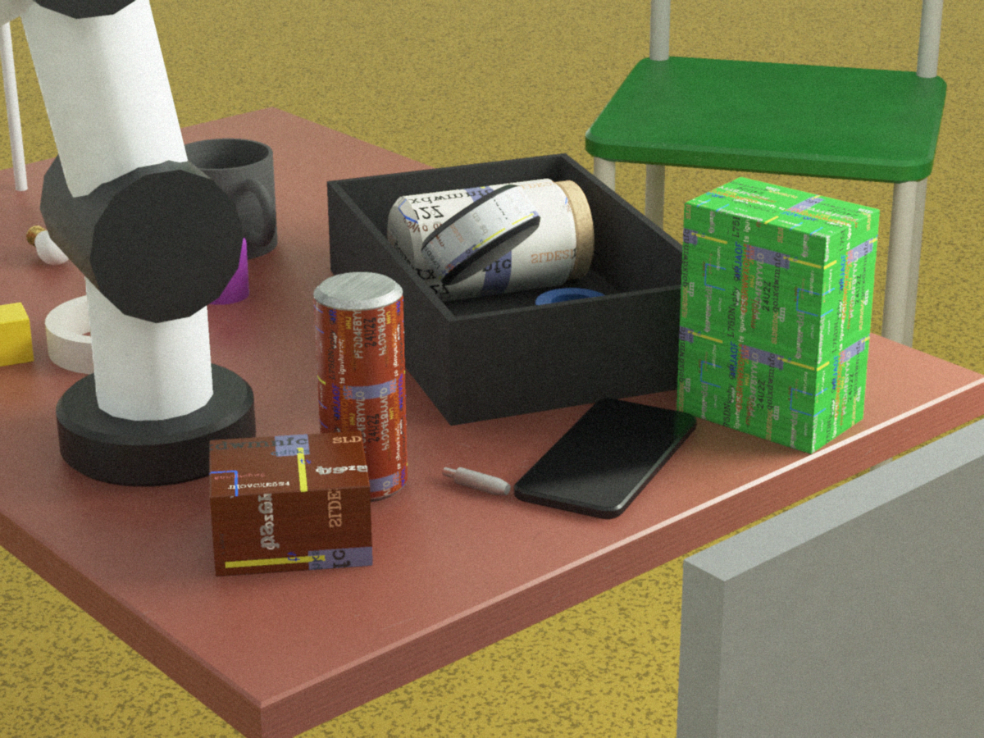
- range delta the bulb @ [45, 246] minus the can @ [364, 371]: 0.39m.
- more distant of the point at [414, 402] / the point at [629, 590]: The point at [629, 590].
- range offset the point at [61, 310] behind the phone @ [605, 458]: 0.19m.
- true distance the point at [530, 343] to the can @ [364, 371]: 0.17m.
- far object the point at [878, 284] vs the point at [456, 265]: The point at [878, 284].
- depth at the point at [530, 343]: 1.29m.
- distance camera to the point at [432, 255]: 1.38m.
